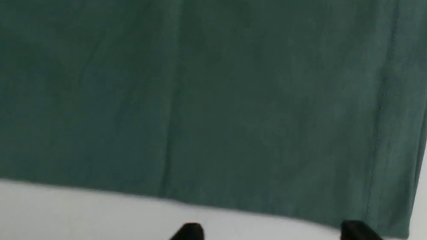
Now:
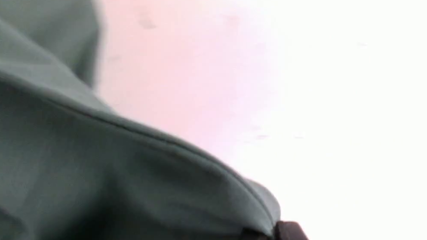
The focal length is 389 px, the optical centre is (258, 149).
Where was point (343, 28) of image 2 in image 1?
out of view
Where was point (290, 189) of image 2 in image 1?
out of view
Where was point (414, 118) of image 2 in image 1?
out of view
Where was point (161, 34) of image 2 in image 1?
out of view
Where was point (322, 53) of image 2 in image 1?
out of view
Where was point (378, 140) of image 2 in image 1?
out of view
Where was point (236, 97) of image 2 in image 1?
out of view
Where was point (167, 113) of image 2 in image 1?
out of view
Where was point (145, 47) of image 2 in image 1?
out of view
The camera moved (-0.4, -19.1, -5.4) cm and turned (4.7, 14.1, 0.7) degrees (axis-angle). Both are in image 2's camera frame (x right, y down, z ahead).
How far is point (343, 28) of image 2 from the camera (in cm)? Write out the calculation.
Same point in image 1: out of view, so can't triangulate
Depth ≈ 30.5 cm
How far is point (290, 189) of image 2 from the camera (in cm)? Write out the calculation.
Same point in image 1: out of view, so can't triangulate
Depth ≈ 30.2 cm
